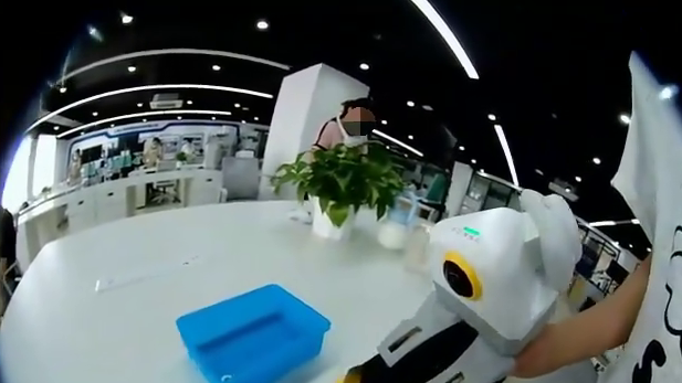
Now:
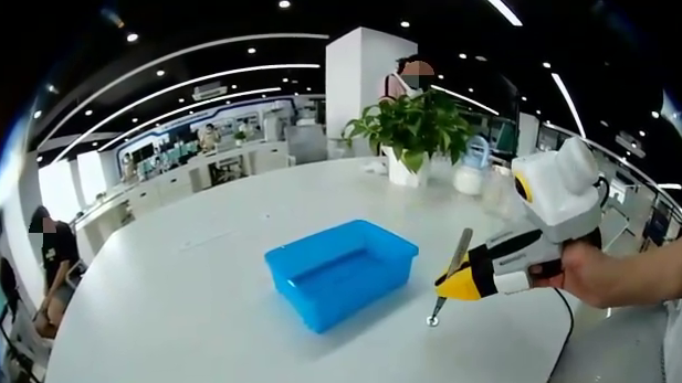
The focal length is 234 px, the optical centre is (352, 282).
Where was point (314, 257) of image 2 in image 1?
[226, 323]
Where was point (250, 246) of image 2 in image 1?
[169, 296]
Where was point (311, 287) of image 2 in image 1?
[220, 358]
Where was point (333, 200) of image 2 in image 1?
[253, 250]
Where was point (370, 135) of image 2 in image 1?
[299, 183]
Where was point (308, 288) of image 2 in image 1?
[218, 360]
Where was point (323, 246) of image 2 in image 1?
[235, 312]
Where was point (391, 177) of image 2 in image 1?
[315, 227]
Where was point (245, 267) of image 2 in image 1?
[160, 323]
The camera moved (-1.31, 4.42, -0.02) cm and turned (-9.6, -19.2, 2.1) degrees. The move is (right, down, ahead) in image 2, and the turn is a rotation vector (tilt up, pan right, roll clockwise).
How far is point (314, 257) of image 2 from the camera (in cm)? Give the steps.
Same point in image 1: (226, 323)
Lens distortion: too large to triangulate
Depth by eye ≈ 33.5 cm
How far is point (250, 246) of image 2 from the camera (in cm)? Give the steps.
Same point in image 1: (169, 296)
Lens distortion: too large to triangulate
Depth by eye ≈ 41.0 cm
